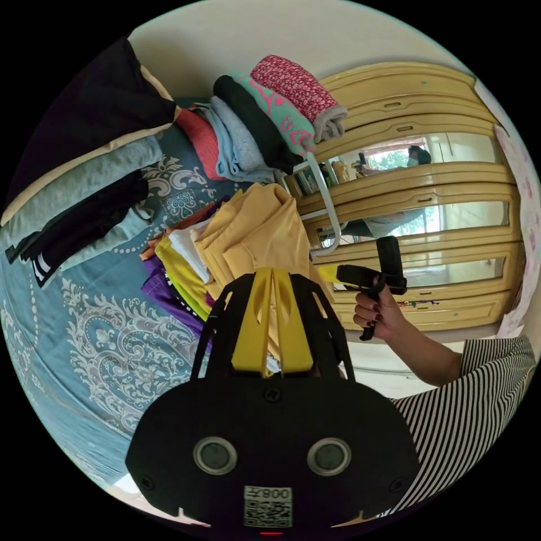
<question>How far away does the spot at <193, 178> sit from the point where this was shot, in m?</question>
<answer>about 0.556 m</answer>
<question>How far away does the spot at <163, 322> sit from the point where this was shot, in m?</question>
<answer>about 0.466 m</answer>
<question>How far away does the spot at <209, 173> sit from the point where this was shot, in m?</question>
<answer>about 0.569 m</answer>
